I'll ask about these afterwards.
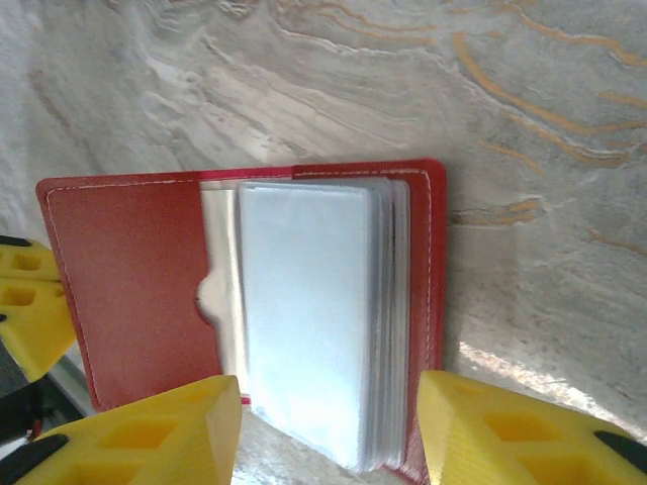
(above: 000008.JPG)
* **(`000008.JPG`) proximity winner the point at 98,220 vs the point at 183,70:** point at 98,220
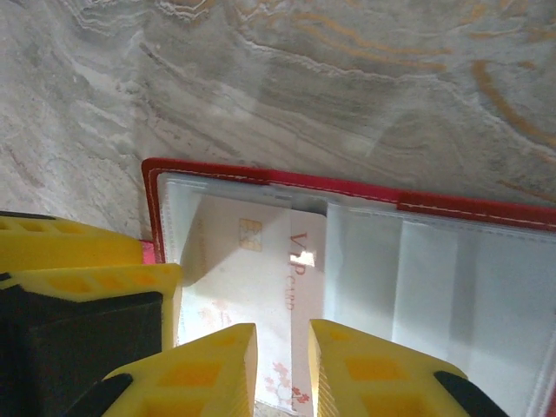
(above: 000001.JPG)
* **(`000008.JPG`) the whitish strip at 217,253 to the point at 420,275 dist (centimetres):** 8.2
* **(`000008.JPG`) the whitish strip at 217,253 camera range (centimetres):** 15.7
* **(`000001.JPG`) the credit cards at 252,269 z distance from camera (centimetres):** 11.3
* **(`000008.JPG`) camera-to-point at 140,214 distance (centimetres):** 15.0
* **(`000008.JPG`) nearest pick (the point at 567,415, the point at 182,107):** point at 567,415
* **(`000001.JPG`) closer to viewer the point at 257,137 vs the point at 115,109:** point at 257,137
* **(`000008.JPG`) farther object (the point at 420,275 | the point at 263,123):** point at 263,123
